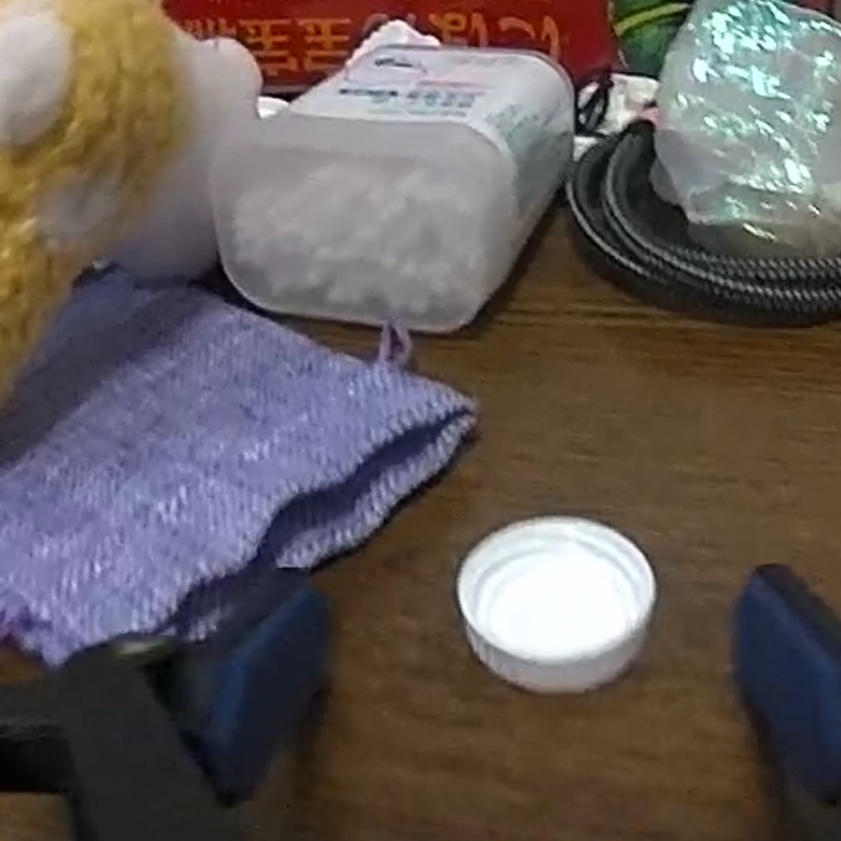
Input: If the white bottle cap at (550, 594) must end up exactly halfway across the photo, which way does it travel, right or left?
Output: left
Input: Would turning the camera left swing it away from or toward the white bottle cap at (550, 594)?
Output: away from
